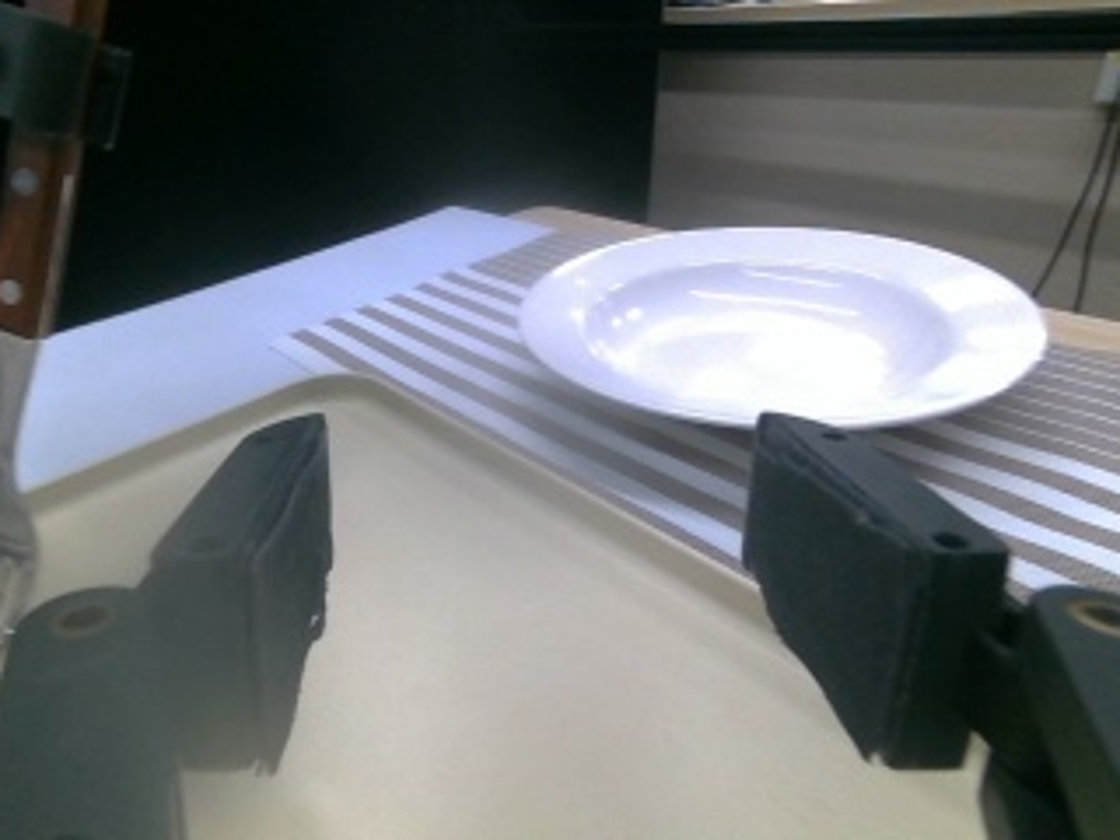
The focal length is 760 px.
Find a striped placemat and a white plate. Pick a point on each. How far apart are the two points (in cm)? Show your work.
Striped placemat: pixel (1072, 463), depth ≈ 27.0 cm
White plate: pixel (855, 330), depth ≈ 35.5 cm
Difference in the image plane ≈ 6.8 cm
Depth difference = 35.5 − 27.0 = 8.5 cm
Straight-line distance = √(difference in the image plane² + depth difference²) = √(6.8² + 8.5²) = 10.9 cm
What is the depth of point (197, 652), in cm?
6.7
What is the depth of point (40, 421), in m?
0.38
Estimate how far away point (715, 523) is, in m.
0.26
